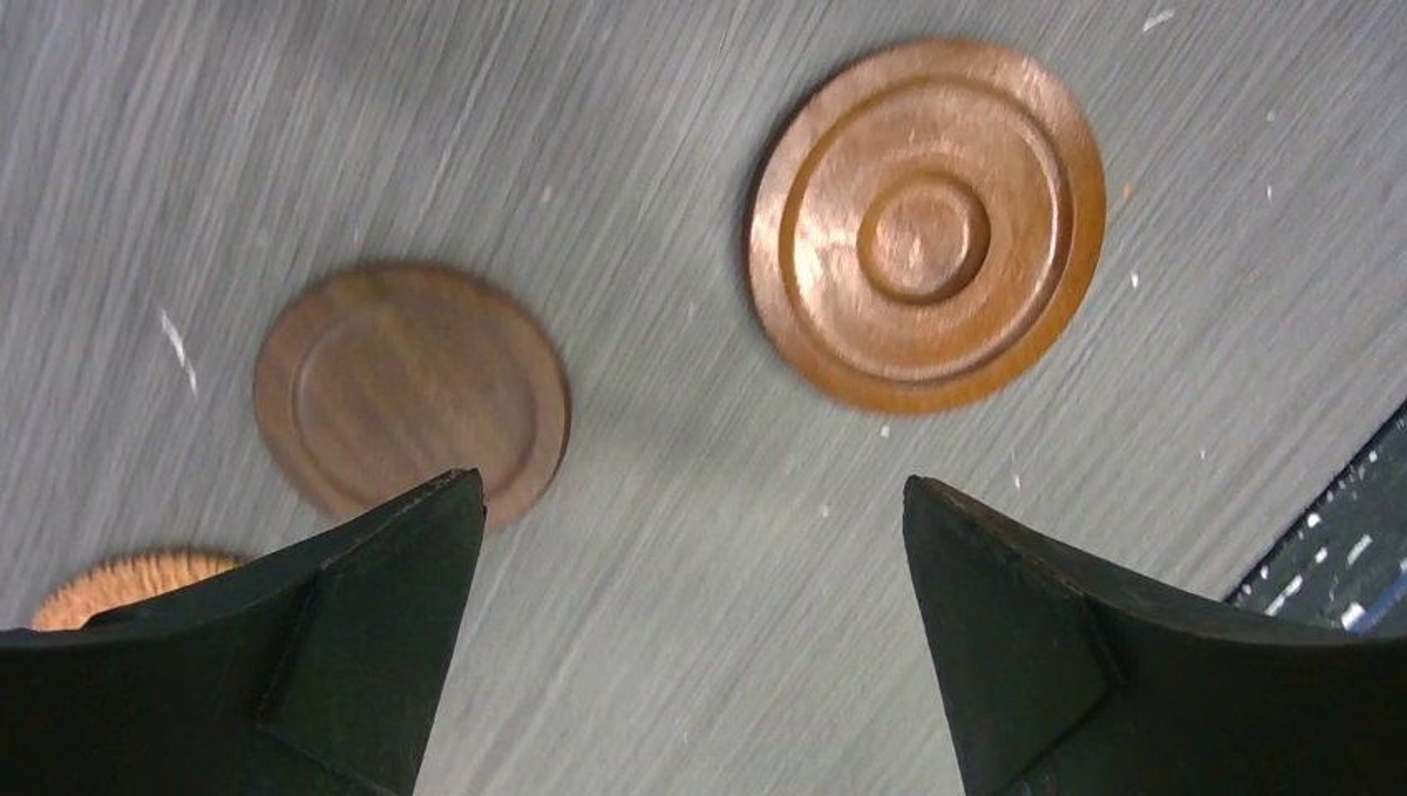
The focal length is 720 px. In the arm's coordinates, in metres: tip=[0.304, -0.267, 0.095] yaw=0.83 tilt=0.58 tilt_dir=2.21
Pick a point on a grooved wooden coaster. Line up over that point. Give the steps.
Grooved wooden coaster: at (133, 579)
Spot straight below the gripper: (665, 384)
Offset right in the picture ≈ -0.167 m
Offset up in the picture ≈ -0.056 m
Picture right, in the arm's axes = (cos(yaw), sin(yaw)) = (cos(0.83), sin(0.83)) = (0.675, 0.738)
Picture up, in the arm's axes = (-sin(yaw), cos(yaw)) = (-0.738, 0.675)
Move = offset right × picture right + offset up × picture up = -0.167 × (0.675, 0.738) + (-0.056) × (-0.738, 0.675) = (-0.071, -0.161) m
New position = tip + move = (0.304, -0.267) + (-0.071, -0.161) = (0.233, -0.428) m
Distance to move = √((-0.071)² + (-0.161)²) = 0.176 m
Lined up before moving (within 0.02 m)? 0.176 ≥ 0.02, so no
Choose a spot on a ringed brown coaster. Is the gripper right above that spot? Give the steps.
Ringed brown coaster: at (925, 236)
Spot straight below the gripper: (665, 384)
Offset right in the picture ≈ 0.077 m
Offset up in the picture ≈ 0.045 m
Picture right, in the arm's axes = (cos(yaw), sin(yaw)) = (cos(0.83), sin(0.83)) = (0.675, 0.738)
Picture up, in the arm's axes = (-sin(yaw), cos(yaw)) = (-0.738, 0.675)
Move = offset right × picture right + offset up × picture up = 0.077 × (0.675, 0.738) + 0.045 × (-0.738, 0.675) = (0.019, 0.087) m
New position = tip + move = (0.304, -0.267) + (0.019, 0.087) = (0.323, -0.180) m
Distance to move = √(0.019² + 0.087²) = 0.089 m
Lined up (within 0.02 m)? 0.089 ≥ 0.02, so no
